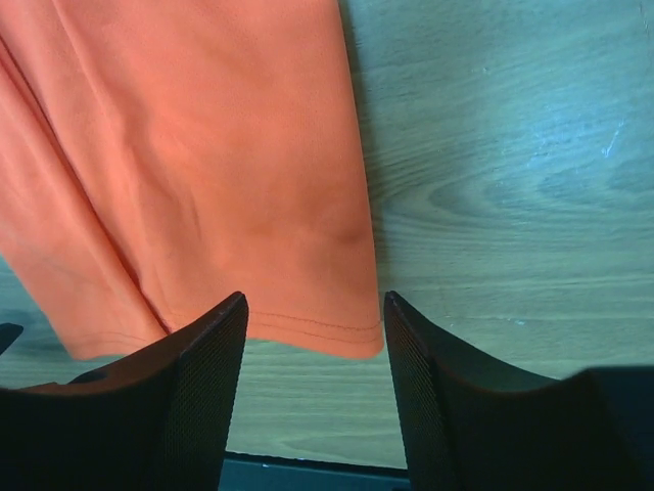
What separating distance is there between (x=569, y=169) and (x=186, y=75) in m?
0.155

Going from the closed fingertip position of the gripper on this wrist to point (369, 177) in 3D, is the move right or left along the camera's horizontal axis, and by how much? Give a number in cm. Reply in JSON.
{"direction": "right", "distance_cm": 2.3}

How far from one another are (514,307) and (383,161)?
3.57 inches

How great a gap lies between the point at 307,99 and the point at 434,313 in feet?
0.376

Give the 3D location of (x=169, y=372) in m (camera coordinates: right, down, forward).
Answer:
(-0.032, 0.025, 0.080)

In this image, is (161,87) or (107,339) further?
(107,339)

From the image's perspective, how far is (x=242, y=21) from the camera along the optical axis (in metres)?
0.149

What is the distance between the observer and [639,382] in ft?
0.107

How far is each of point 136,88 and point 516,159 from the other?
15.9cm

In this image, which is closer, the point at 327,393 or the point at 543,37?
the point at 543,37

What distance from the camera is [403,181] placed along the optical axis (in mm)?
166

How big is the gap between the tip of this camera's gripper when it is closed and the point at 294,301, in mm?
50

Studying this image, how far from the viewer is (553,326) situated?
183 millimetres

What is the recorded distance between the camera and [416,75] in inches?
5.69

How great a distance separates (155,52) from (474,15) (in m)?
0.123

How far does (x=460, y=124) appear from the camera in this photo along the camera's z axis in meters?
0.150

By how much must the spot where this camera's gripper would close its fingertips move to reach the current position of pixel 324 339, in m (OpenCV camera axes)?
(0.003, 0.026, 0.051)

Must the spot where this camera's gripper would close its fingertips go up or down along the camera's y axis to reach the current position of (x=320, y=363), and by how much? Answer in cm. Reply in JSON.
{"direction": "down", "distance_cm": 4.7}

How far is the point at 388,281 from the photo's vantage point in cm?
19.2

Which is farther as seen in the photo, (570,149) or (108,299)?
(108,299)

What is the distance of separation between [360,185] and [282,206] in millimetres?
38

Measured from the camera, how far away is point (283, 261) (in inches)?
7.60

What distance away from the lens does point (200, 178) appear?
0.186m

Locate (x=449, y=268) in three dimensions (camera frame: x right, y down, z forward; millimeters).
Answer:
(54, 9, 181)

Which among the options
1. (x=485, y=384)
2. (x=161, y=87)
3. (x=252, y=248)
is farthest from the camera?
(x=252, y=248)

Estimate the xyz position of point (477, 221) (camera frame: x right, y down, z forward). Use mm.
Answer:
(62, -11, 167)

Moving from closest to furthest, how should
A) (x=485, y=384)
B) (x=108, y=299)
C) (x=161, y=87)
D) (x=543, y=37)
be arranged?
1. (x=485, y=384)
2. (x=543, y=37)
3. (x=161, y=87)
4. (x=108, y=299)
